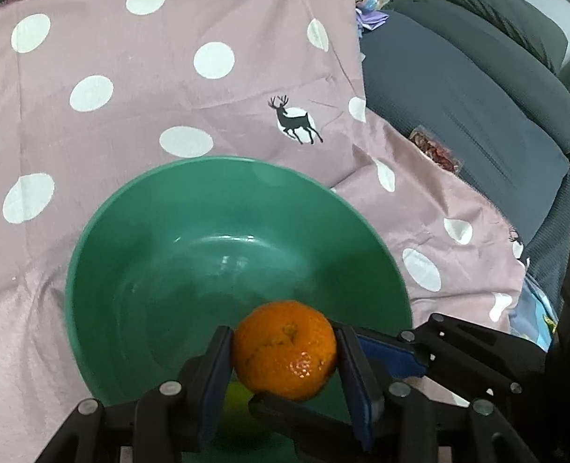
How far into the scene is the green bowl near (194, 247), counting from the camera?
227 mm
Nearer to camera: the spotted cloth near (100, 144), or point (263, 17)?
the spotted cloth near (100, 144)
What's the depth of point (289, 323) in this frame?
103 mm
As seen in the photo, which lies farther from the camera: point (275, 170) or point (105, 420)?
point (275, 170)
